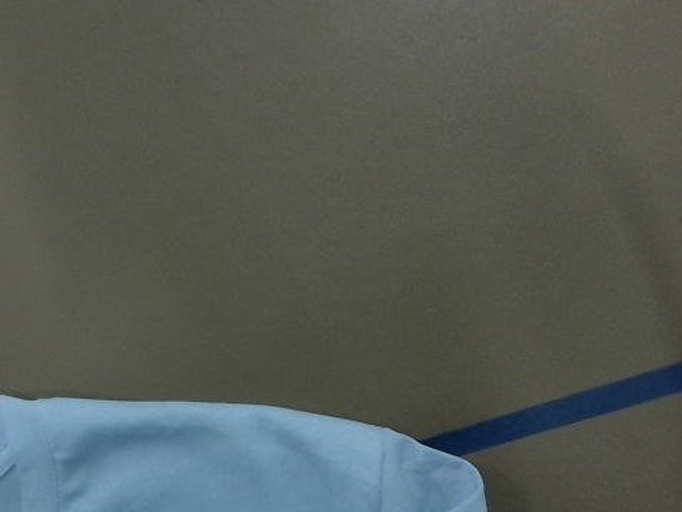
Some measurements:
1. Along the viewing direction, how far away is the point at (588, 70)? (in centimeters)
24.8 cm
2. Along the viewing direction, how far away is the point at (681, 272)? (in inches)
9.5 in
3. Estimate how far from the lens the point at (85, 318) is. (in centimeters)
27.6 cm
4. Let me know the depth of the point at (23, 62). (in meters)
0.283 m
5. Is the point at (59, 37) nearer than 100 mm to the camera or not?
no
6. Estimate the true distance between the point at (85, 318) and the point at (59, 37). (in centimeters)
12.2 cm
